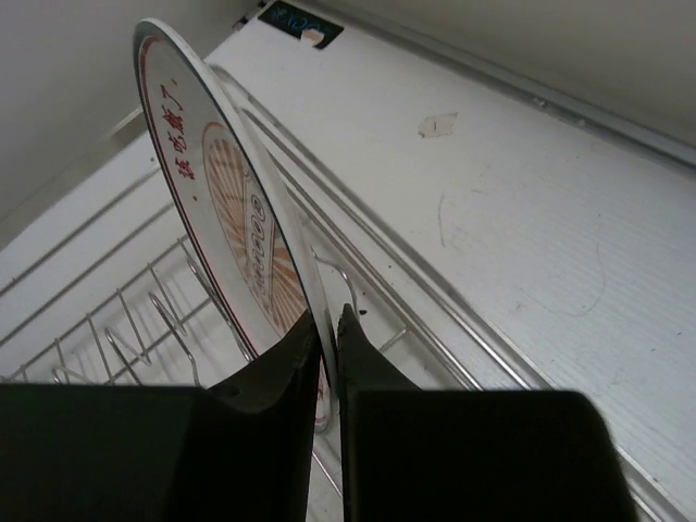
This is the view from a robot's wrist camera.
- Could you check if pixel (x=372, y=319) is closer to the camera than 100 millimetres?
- no
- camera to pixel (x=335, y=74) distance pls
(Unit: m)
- 0.383 metres
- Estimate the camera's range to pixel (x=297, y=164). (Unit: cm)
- 35.1 centimetres
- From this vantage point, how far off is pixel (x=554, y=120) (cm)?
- 30.4 centimetres
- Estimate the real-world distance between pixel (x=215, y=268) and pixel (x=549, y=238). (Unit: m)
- 0.206 metres
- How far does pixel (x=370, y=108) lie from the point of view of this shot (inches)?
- 14.0 inches
